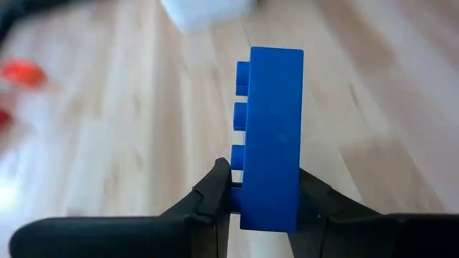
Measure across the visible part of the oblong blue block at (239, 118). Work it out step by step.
Physical size ~ 1.1 cm
Opposite edges: (239, 130), (240, 103)
Size in the image = sqrt((240 - 239)**2 + (130 - 103)**2) = 27 px
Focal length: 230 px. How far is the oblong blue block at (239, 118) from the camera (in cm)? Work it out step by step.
Depth = focal length * physical size / size in the image = 230 * 1.1 / 27 = 9.4 cm
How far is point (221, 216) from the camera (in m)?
0.067
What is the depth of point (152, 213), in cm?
19.8
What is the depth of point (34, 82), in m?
0.341
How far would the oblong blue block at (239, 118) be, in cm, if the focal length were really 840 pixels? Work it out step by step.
Depth = focal length * physical size / size in the image = 840 * 1.1 / 27 = 34.2 cm
